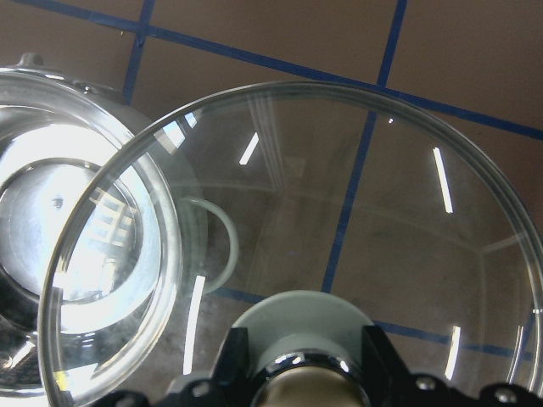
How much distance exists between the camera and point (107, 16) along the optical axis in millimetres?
376

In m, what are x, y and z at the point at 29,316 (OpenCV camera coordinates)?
(-0.217, 0.102, 0.343)

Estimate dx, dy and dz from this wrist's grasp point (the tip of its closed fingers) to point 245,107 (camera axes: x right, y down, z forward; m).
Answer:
(-0.026, -0.106, 0.034)

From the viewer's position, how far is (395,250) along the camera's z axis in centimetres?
39.4

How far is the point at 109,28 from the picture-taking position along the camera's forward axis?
37.7cm

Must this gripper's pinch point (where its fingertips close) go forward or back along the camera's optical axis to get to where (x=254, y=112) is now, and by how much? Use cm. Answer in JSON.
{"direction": "forward", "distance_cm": 3.9}

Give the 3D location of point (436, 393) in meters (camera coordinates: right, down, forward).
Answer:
(0.043, 0.052, 0.106)

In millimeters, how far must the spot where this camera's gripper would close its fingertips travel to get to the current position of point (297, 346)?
28

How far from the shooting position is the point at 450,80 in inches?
15.84

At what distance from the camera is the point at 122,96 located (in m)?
0.381

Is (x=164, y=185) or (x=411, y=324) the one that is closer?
(x=164, y=185)

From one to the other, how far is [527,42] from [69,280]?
0.465 metres

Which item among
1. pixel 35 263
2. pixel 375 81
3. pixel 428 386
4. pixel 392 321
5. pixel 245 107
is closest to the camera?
pixel 428 386

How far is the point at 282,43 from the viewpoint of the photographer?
388 mm

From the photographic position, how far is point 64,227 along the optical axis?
17.6 cm

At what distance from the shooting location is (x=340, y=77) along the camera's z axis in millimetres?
395

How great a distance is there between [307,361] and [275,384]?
12 millimetres

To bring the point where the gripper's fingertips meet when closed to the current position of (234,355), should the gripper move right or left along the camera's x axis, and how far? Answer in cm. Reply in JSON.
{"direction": "left", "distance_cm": 2.5}

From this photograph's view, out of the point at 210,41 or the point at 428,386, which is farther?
the point at 210,41

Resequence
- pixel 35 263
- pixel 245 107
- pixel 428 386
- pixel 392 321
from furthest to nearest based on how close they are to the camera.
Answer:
pixel 392 321 → pixel 35 263 → pixel 245 107 → pixel 428 386

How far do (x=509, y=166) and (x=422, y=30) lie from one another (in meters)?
0.169

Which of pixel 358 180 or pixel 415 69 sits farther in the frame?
pixel 415 69

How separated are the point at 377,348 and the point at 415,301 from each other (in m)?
0.311

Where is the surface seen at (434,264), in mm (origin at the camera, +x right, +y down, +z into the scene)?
(160, 64, 396)

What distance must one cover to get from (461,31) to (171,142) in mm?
348

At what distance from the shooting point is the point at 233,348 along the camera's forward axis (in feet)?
0.437

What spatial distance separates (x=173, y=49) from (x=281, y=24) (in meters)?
0.109
